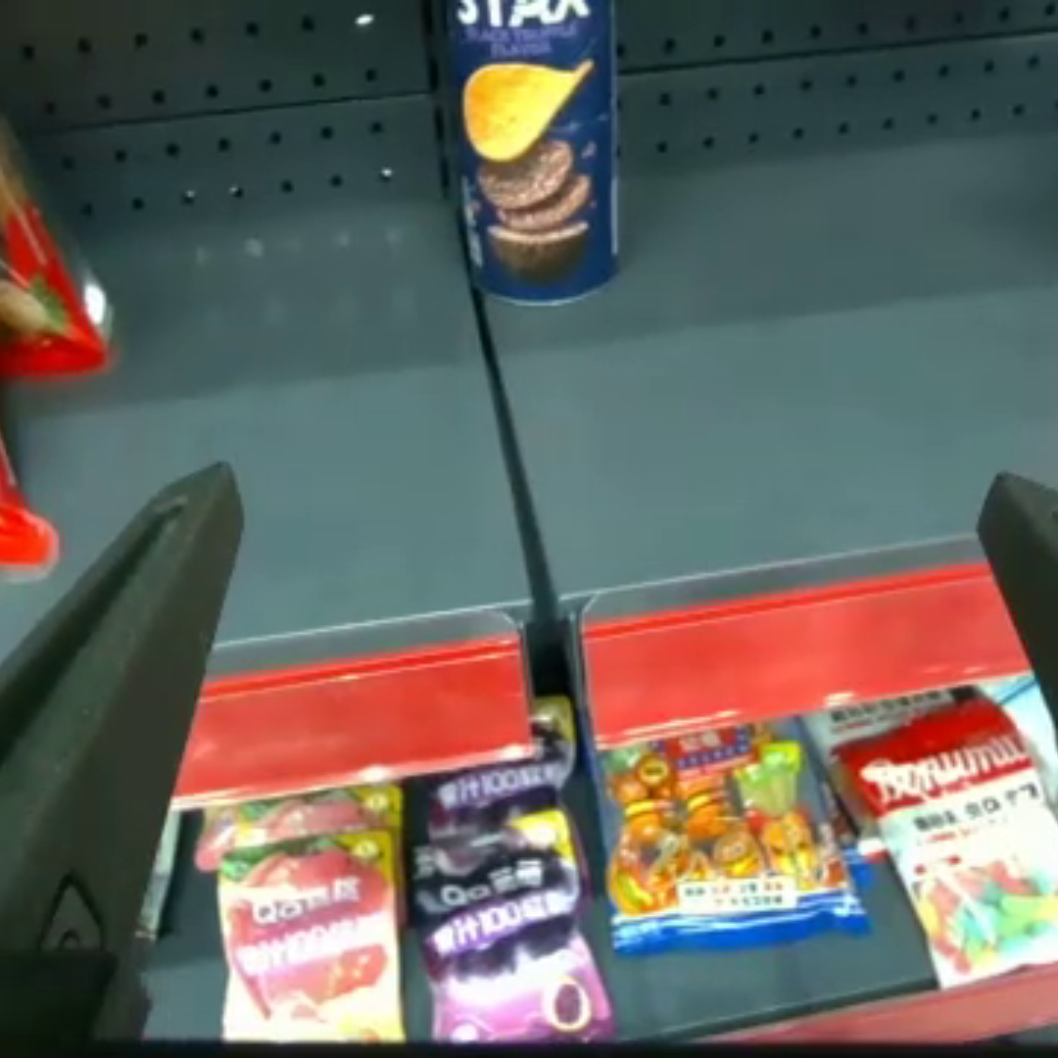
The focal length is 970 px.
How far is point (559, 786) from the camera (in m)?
0.693
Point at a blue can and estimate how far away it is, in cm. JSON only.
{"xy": [533, 148], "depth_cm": 37.4}
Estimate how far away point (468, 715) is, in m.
0.293
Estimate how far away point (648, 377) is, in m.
0.380
